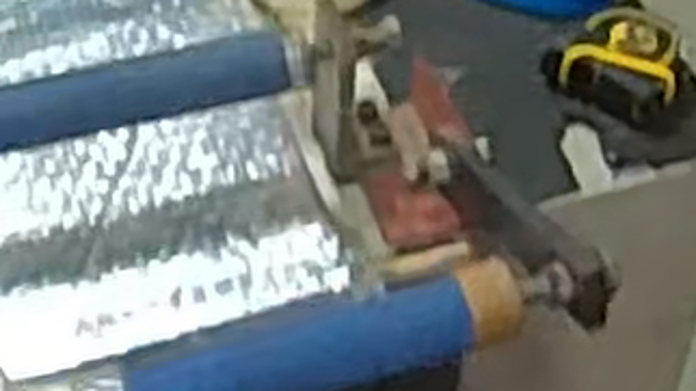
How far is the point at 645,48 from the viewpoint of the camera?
90.2 cm

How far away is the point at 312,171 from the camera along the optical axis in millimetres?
881

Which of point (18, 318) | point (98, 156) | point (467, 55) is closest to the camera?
point (18, 318)

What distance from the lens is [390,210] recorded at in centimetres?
85.5

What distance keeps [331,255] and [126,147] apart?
0.137 m

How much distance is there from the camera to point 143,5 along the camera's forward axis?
0.940 meters

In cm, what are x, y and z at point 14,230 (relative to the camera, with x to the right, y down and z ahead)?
(-17.7, 1.8, 82.7)

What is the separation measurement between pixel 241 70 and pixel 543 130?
20.1cm

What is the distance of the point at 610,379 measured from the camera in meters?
1.021

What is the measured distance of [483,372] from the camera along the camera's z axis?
101.2 cm

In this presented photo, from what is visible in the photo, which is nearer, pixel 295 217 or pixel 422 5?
pixel 295 217

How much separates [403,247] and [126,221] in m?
0.149

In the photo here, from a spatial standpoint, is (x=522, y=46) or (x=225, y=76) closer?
(x=225, y=76)

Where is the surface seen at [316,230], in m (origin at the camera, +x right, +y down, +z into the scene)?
(-0.017, 0.018, 0.833)

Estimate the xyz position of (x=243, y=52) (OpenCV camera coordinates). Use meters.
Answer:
(-0.054, -0.073, 0.796)

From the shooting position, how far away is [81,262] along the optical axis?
2.697 feet

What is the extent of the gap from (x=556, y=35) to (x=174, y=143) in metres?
0.237

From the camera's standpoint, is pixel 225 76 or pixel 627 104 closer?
pixel 225 76

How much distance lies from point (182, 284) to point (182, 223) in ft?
0.132

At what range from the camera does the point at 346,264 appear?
2.692ft

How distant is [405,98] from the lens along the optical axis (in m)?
0.911

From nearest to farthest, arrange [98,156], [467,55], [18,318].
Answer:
[18,318], [98,156], [467,55]

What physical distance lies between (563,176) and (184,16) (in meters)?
0.243
